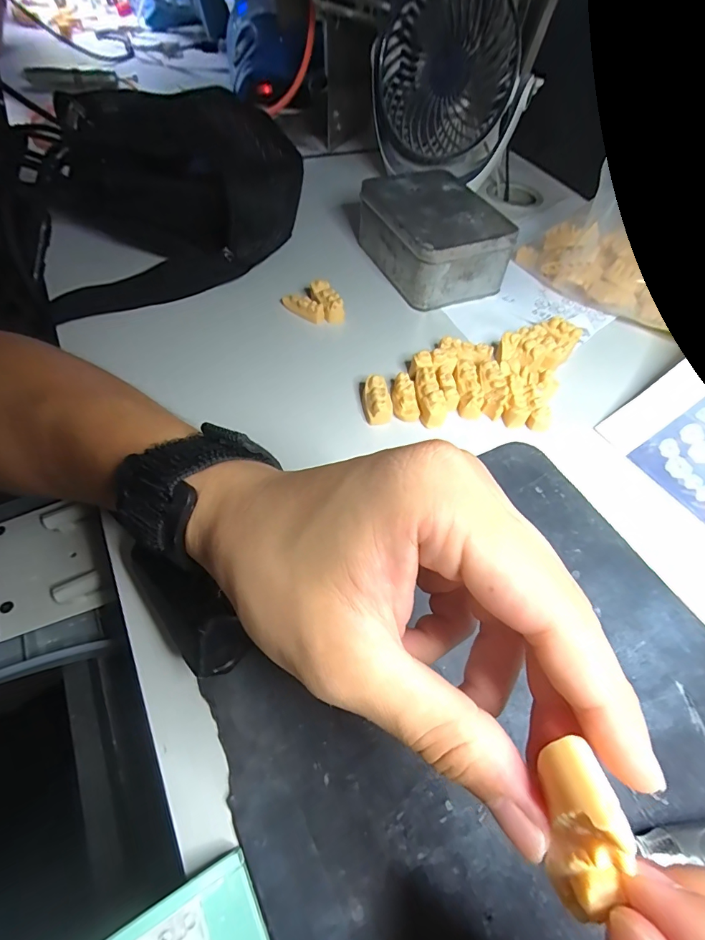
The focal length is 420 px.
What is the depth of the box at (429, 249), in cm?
36.6
